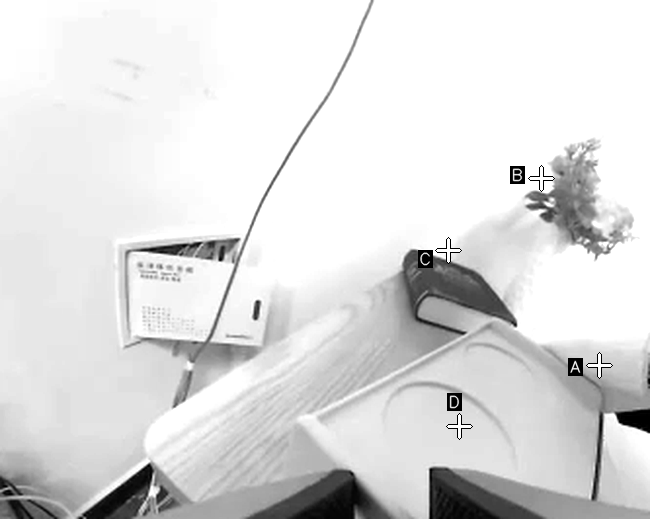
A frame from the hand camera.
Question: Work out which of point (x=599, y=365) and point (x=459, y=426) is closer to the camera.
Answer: point (x=459, y=426)

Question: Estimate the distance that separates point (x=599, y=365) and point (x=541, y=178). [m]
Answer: ~0.469 meters

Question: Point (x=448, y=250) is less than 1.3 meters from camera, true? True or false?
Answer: true

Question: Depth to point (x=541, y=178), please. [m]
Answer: ~0.499 meters

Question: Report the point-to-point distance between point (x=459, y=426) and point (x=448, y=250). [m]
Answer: ~0.544 meters

